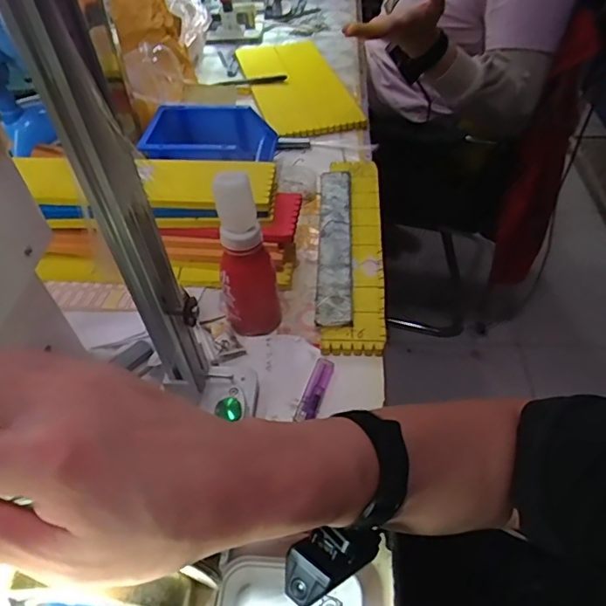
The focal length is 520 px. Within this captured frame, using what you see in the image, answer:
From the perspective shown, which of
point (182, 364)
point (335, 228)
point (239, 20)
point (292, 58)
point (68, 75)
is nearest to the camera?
point (68, 75)

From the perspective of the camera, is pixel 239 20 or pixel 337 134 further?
pixel 239 20

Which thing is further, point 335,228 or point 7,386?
point 335,228

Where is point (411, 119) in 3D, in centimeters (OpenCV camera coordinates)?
(21.0, -35.4, 99.5)

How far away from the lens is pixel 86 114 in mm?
284

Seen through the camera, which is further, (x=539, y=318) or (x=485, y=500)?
(x=539, y=318)

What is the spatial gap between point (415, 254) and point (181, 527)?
1.405m

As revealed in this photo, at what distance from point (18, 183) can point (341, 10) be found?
3.453 ft

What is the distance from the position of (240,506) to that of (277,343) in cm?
32.9

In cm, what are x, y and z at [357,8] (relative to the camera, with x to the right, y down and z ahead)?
(12.8, -69.2, 121.1)

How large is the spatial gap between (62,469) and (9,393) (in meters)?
0.048

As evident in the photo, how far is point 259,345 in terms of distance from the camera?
562 mm

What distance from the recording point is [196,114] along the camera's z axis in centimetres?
78.2

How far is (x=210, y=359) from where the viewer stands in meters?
0.540

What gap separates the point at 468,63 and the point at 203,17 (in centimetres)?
52.9

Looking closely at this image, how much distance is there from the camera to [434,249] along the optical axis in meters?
1.505

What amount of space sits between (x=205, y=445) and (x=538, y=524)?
239 mm

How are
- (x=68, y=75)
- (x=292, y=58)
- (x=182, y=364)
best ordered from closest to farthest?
(x=68, y=75) < (x=182, y=364) < (x=292, y=58)

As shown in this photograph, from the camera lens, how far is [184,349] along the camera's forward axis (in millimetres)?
453

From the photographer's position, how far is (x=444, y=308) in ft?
5.032

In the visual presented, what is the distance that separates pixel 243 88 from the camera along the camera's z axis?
935 millimetres

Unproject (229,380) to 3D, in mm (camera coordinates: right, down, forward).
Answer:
(-73, 76, 510)

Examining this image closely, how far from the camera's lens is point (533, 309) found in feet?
5.126
